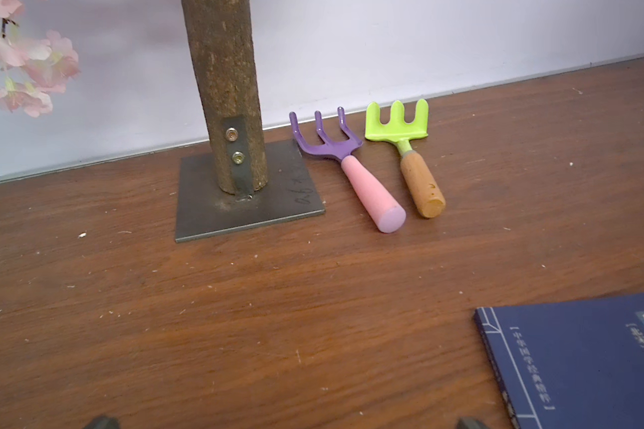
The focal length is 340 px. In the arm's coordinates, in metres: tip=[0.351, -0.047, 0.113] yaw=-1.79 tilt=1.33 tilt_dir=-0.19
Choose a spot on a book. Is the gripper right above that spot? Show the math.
Book: pixel (613, 417)
Going straight down, the gripper lands: below the image
Offset right in the image ≈ 0.166 m
Offset up in the image ≈ 0.035 m
Image right, in the arm's axes = (cos(yaw), sin(yaw)) = (cos(-1.79), sin(-1.79)) = (-0.217, -0.976)
Image up, in the arm's axes = (-sin(yaw), cos(yaw)) = (0.976, -0.217)
Move = offset right × image right + offset up × image up = 0.166 × (-0.217, -0.976) + 0.035 × (0.976, -0.217) = (-0.002, -0.170) m
Target = tip + move = (0.351, -0.047) + (-0.002, -0.170) = (0.349, -0.217) m
Distance to move = √((-0.002)² + (-0.170)²) = 0.170 m
Lined up (within 0.02 m)? 0.170 ≥ 0.02, so no
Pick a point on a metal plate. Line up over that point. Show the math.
Metal plate: pixel (275, 214)
Going straight down, the gripper lands: below the image
Offset right in the image ≈ -0.021 m
Offset up in the image ≈ 0.207 m
Image right, in the arm's axes = (cos(yaw), sin(yaw)) = (cos(-1.79), sin(-1.79)) = (-0.217, -0.976)
Image up, in the arm's axes = (-sin(yaw), cos(yaw)) = (0.976, -0.217)
Move = offset right × image right + offset up × image up = -0.021 × (-0.217, -0.976) + 0.207 × (0.976, -0.217) = (0.207, -0.024) m
Target = tip + move = (0.351, -0.047) + (0.207, -0.024) = (0.558, -0.071) m
Distance to move = √(0.207² + (-0.024)²) = 0.208 m
Lined up before moving (within 0.02 m)? 0.208 ≥ 0.02, so no
